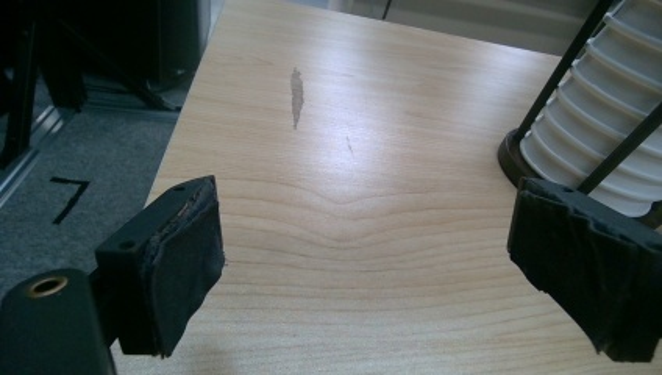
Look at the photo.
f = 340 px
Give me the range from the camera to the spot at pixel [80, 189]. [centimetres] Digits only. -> 104.3
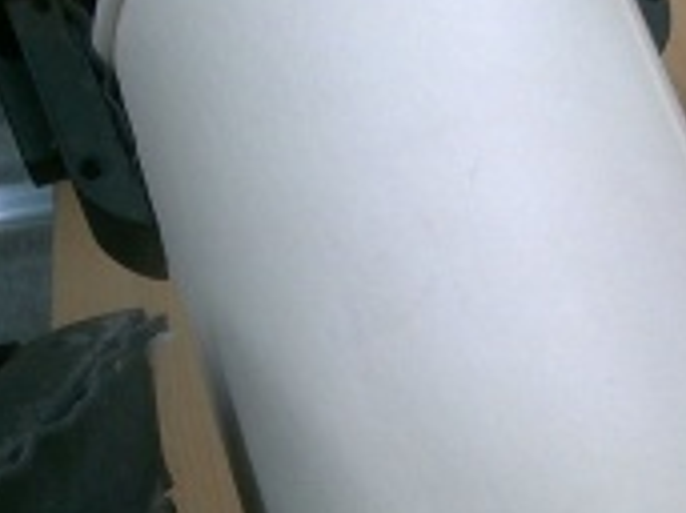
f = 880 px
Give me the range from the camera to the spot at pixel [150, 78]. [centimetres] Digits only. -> 11.7
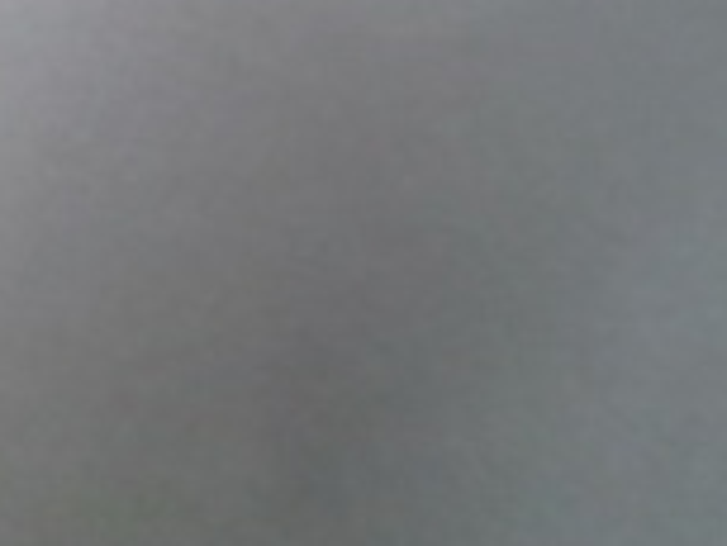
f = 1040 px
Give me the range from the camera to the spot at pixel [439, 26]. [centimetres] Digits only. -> 5.0
